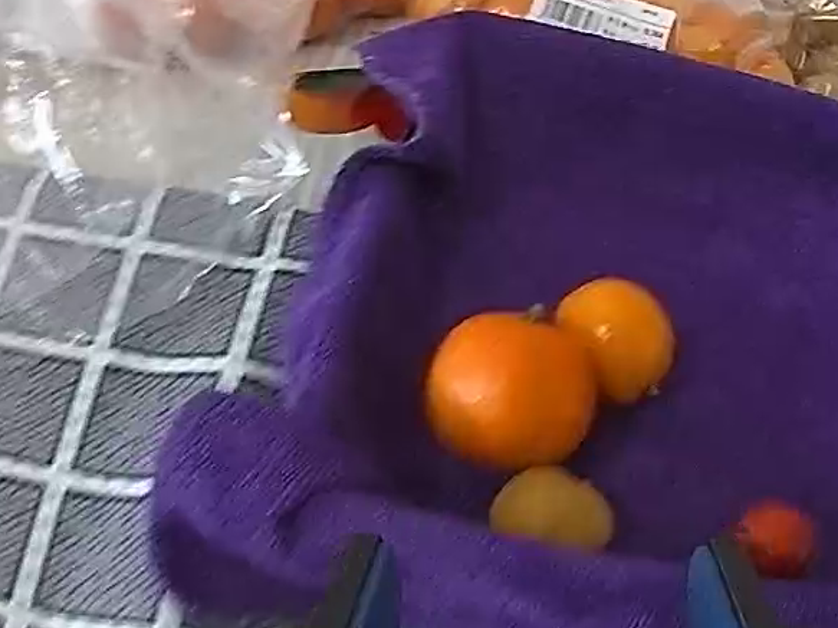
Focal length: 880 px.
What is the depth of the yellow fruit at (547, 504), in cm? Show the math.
Physical size ≈ 2.7 cm
Edges: (499, 492), (613, 521)
Apparent size = √((613 - 499)² + (521 - 492)²) = 118 px
Distance = focal length × physical size / apparent size = 880 × 2.7 / 118 = 20.1 cm
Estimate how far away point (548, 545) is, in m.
0.181
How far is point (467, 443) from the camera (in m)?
0.207
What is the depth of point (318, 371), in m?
0.198
